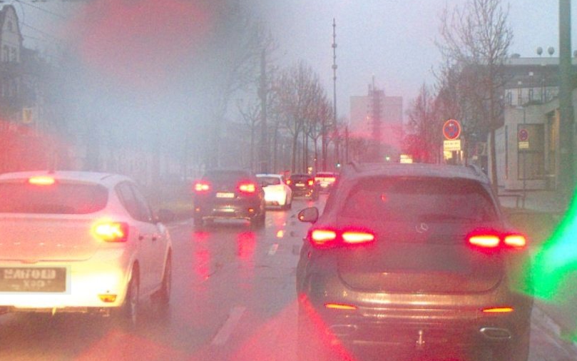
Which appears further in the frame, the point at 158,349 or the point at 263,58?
the point at 263,58

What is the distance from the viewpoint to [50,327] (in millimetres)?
10375

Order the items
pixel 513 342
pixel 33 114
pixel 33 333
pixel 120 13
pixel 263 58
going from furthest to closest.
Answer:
pixel 263 58, pixel 120 13, pixel 33 114, pixel 33 333, pixel 513 342

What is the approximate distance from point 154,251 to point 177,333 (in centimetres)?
201

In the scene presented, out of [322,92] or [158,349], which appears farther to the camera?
[158,349]

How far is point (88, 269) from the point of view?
34.3 ft

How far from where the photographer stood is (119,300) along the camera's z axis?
10514 millimetres

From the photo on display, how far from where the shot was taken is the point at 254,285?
26.6 ft

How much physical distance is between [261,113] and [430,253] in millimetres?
58818

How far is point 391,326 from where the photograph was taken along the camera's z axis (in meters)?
8.10

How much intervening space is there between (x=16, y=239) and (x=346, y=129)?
368cm

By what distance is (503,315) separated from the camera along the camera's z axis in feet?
26.5

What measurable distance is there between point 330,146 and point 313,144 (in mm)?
123

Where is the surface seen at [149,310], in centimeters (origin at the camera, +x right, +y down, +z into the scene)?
(-124, 112, 1059)

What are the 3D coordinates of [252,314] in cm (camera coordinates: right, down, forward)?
(-25, 91, 827)

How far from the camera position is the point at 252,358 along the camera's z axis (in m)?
8.16

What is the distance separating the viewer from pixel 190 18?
39.2 metres

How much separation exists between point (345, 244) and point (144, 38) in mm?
33307

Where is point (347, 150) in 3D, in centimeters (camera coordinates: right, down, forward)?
(42, -20, 816)

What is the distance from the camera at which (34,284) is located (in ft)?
34.0

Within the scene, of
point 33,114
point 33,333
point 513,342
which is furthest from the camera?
point 33,114

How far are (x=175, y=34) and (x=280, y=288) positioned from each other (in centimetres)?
3207

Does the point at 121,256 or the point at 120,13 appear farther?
the point at 120,13
